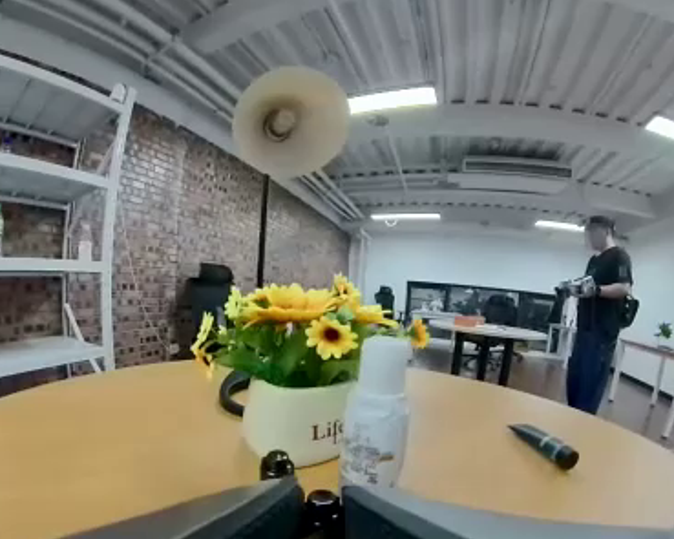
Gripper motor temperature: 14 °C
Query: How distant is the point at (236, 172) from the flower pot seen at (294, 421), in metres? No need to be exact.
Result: 3.23
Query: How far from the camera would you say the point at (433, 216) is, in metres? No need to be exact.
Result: 4.96
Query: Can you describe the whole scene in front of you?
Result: A pot of yellow flowers, a white bottle and a dark tube stand or lie on a wooden table close to me, with a lamp above. Behind them is a large room with a brick wall, white shelves, another table and some chairs. A person in dark clothes and a cap is standing on the right.
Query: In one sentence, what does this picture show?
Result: It shows a wooden table with potted yellow flowers, a white bottle and a dark tube, in a large room where a person stands in the background.
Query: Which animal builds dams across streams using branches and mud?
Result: The beaver
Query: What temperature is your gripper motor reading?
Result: The gripper motor is reading 14 °C.
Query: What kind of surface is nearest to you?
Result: A round, light wooden tabletop
